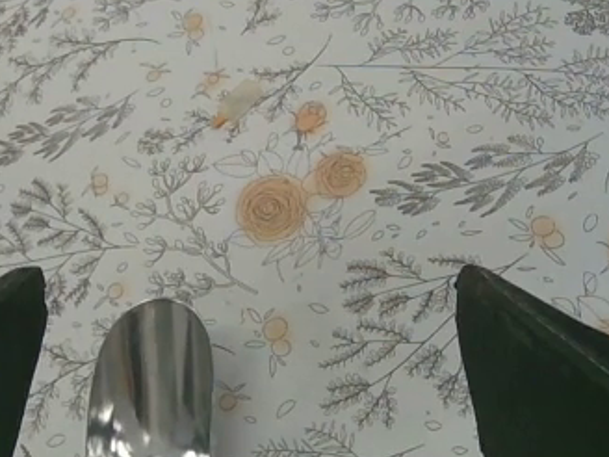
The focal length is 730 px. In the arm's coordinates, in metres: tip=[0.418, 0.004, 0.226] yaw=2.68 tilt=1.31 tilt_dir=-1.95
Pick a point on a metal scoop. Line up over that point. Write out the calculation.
Metal scoop: pixel (153, 435)
Spot straight below the gripper: (386, 419)
Gap right in the picture ~ -0.095 m
Gap up in the picture ~ -0.009 m
Picture right, in the arm's axes = (cos(yaw), sin(yaw)) = (cos(2.68), sin(2.68)) = (-0.895, 0.445)
Picture up, in the arm's axes = (-sin(yaw), cos(yaw)) = (-0.445, -0.895)
Move = gap right * picture right + gap up * picture up = -0.095 * (-0.895, 0.445) + (-0.009) * (-0.445, -0.895) = (0.089, -0.034) m
New position = tip + move = (0.418, 0.004) + (0.089, -0.034) = (0.507, -0.030) m
Distance to move = sqrt(0.089**2 + (-0.034)**2) = 0.095 m
Lined up to begin with (within 0.02 m)? 0.095 >= 0.02, so no
